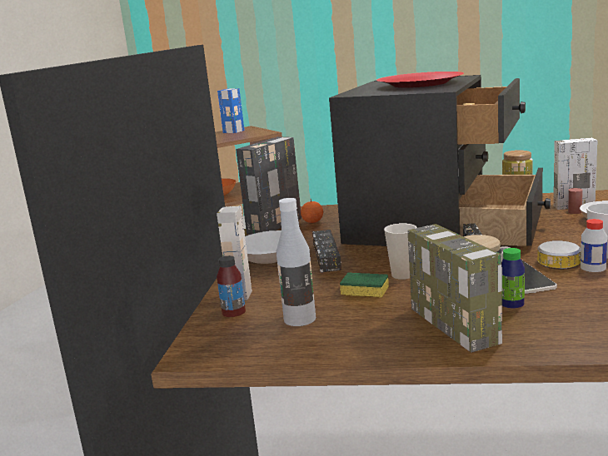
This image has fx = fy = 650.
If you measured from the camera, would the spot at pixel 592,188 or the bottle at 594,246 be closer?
bottle at 594,246
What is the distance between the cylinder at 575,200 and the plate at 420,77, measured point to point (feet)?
1.7
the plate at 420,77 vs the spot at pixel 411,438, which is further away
spot at pixel 411,438
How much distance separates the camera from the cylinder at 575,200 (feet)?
5.4
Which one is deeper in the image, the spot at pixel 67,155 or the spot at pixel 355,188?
spot at pixel 355,188
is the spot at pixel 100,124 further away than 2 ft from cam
yes
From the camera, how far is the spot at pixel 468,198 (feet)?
5.8
